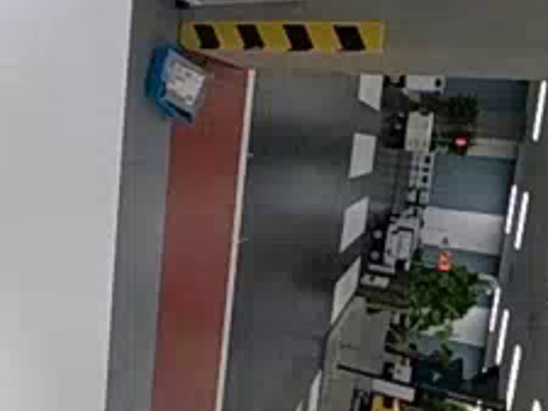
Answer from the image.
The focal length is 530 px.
pixel [507, 91] further than 28 m from cam
[A] No
[B] Yes
A

If you stretched a string from pixel [57, 324] straight to pixel [476, 246], how long would it be?
[A] 10.56 m
[B] 15.63 m
B

From the camera's point of view, which is nearer: pixel [437, 297] or pixel [425, 32]?
[A] pixel [425, 32]
[B] pixel [437, 297]
A

What's nearer the camera in this picture, pixel [261, 324] or pixel [541, 47]?
[A] pixel [261, 324]
[B] pixel [541, 47]
B

Which of pixel [476, 246] and pixel [57, 324] is the camera farther from?
[A] pixel [57, 324]
[B] pixel [476, 246]
B

